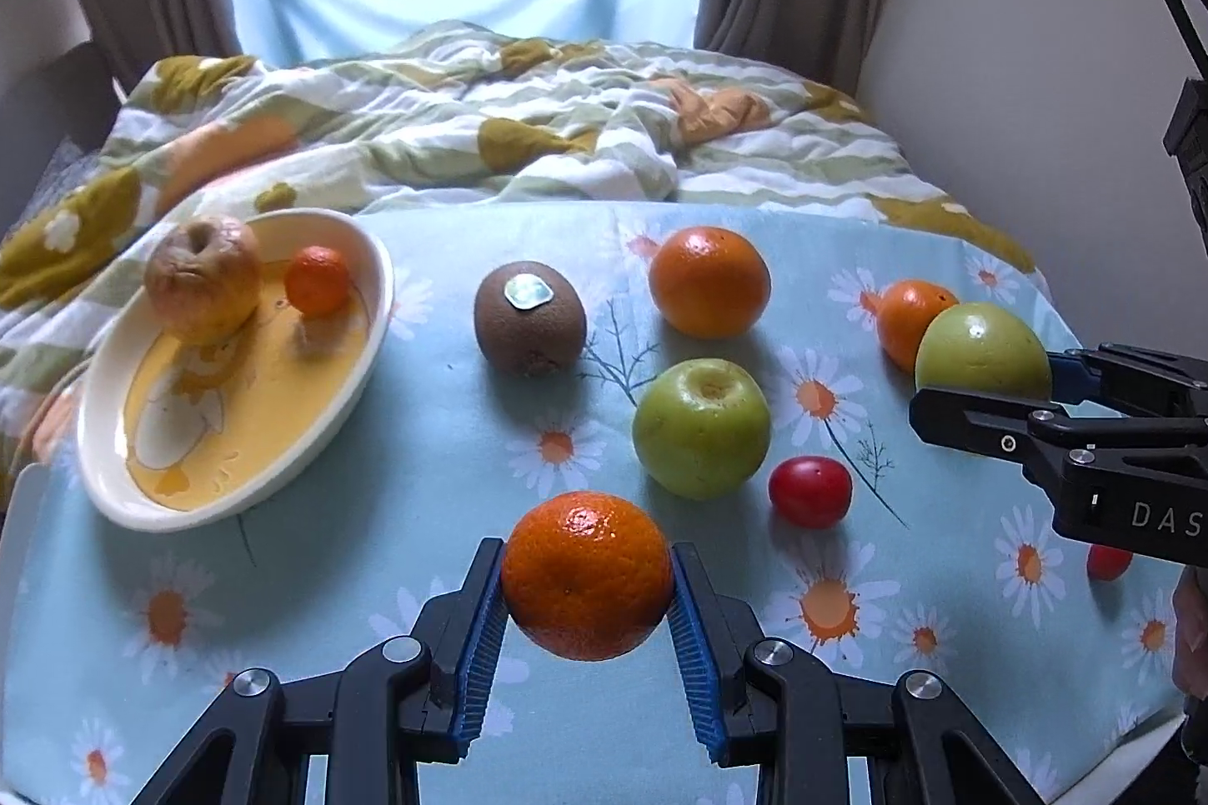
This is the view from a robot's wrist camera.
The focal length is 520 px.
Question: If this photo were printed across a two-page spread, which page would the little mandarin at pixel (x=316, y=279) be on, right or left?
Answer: Left

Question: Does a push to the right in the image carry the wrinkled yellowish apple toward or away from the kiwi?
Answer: Toward

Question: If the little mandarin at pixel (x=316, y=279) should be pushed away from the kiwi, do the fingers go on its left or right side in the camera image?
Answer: Right

